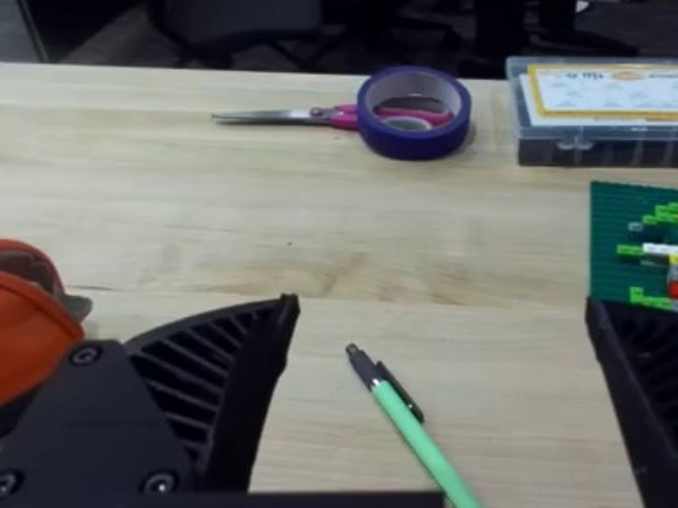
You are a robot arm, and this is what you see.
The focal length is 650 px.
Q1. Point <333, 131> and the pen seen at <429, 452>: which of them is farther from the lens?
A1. point <333, 131>

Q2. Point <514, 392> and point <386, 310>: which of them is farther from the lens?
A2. point <386, 310>

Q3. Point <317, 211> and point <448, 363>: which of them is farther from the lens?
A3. point <317, 211>

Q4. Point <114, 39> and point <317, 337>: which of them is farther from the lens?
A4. point <114, 39>

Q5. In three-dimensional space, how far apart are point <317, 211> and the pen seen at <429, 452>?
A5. 0.221 m

